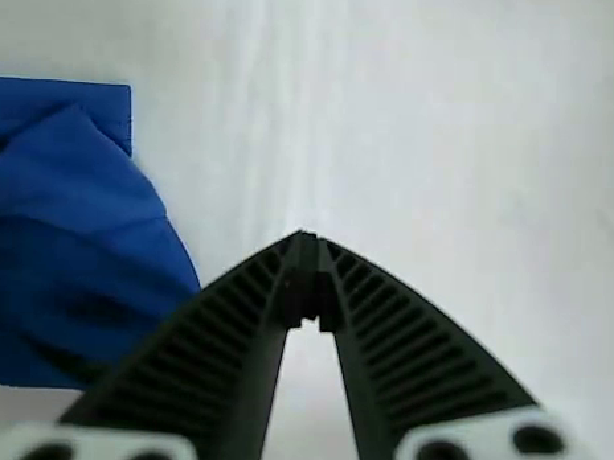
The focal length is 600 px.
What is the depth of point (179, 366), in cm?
8.9
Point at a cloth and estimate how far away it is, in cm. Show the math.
Position in the image: (58, 262)
Edge pixels: (61, 82), (61, 386)
Size in pixels = 386 - 82 = 304 px
Actual size ~ 10.5 cm
Distance = focal length * actual size / size in pixels = 600 * 10.5 / 304 = 20.7 cm
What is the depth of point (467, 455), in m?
0.073
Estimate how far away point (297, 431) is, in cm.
22.3
